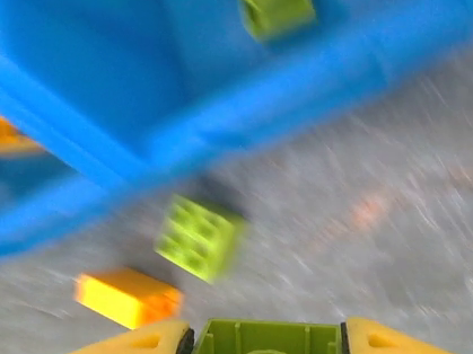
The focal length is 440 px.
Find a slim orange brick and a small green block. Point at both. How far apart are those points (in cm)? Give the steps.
Slim orange brick: pixel (124, 294), depth ≈ 21.3 cm
Small green block: pixel (200, 235), depth ≈ 21.0 cm
Difference in the image plane ≈ 4.7 cm
Depth difference = 21.3 - 21.0 = 0.3 cm
Straight-line distance = sqrt(difference in the image plane^2 + depth difference^2) = sqrt(4.7^2 + 0.3^2) = 4.7 cm
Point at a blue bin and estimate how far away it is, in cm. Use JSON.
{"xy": [117, 54], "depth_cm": 19.0}
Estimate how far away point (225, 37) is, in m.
0.230
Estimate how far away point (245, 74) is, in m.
0.225
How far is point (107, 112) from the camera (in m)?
0.170
